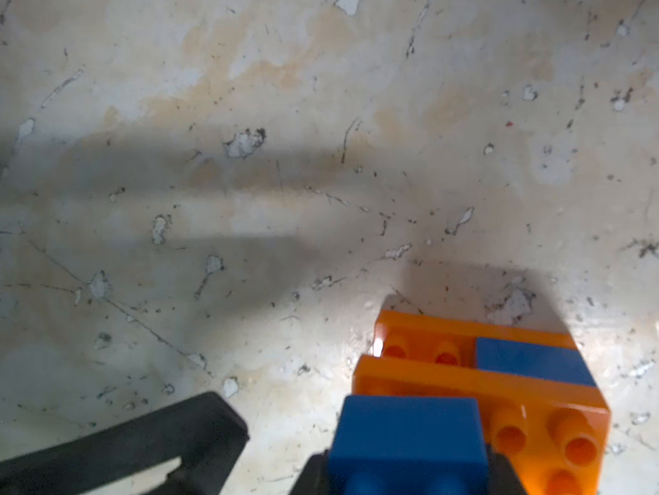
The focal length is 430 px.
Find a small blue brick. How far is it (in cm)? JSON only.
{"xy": [556, 364], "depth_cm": 12.0}
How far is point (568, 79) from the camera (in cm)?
12.2
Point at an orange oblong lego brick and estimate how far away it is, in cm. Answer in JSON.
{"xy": [543, 420], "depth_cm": 10.5}
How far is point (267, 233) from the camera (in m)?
0.14
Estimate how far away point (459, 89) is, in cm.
12.6
